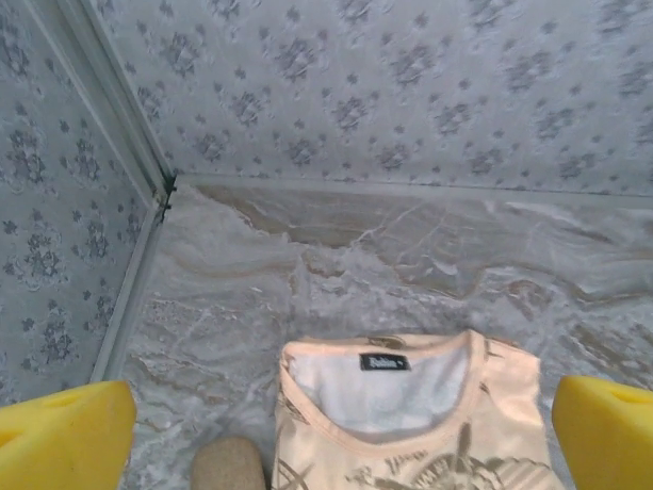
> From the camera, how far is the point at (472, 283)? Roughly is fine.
47 centimeters
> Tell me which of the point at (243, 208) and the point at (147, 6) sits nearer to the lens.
the point at (147, 6)
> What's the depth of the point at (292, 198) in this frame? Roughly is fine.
53 centimeters
